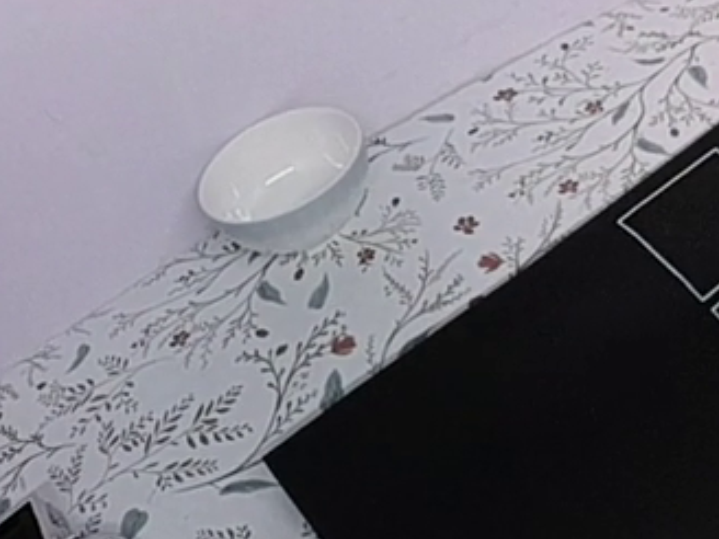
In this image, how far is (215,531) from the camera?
1.310 feet

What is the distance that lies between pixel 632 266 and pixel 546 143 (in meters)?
0.14

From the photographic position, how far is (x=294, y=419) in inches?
17.18

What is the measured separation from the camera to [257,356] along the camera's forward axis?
478 mm

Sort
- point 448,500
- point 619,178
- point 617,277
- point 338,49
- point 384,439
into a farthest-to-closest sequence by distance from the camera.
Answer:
point 338,49
point 619,178
point 617,277
point 384,439
point 448,500

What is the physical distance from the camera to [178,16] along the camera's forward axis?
473mm

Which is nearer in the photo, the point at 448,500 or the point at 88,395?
the point at 448,500

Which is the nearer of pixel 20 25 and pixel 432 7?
pixel 20 25

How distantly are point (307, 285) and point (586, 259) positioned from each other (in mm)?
187

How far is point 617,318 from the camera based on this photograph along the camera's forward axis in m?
0.40

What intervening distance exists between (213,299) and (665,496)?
13.15 inches

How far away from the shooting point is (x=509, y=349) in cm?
40.3

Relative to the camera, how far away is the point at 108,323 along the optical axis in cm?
55.3

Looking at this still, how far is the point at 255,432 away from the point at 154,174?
209mm

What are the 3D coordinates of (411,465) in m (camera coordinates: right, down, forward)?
(0.026, 0.101, 0.374)

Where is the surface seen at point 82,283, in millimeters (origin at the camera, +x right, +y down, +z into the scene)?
(-214, 9, 550)

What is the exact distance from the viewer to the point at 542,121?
0.55 metres

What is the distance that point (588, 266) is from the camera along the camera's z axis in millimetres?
423

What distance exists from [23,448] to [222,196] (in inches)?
9.23

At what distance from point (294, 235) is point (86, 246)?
0.17 m

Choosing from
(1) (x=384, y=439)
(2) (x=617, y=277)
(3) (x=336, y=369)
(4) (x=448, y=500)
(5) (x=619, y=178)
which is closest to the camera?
(4) (x=448, y=500)

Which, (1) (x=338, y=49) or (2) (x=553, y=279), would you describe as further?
(1) (x=338, y=49)

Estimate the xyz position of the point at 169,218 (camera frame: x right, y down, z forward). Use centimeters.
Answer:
(-14.4, -4.0, 55.5)
